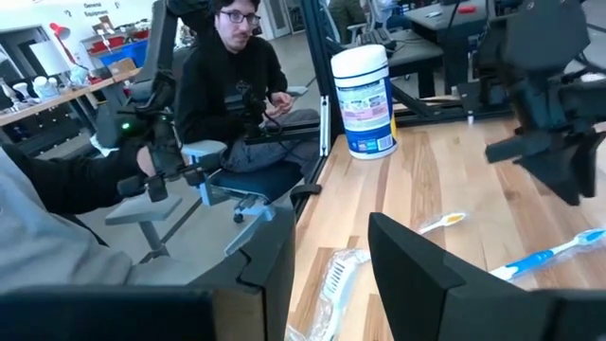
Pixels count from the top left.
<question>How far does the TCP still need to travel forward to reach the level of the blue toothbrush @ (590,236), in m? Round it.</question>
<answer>roughly 0.21 meters</answer>
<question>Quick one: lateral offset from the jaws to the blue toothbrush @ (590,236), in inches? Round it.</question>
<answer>13 inches right</answer>
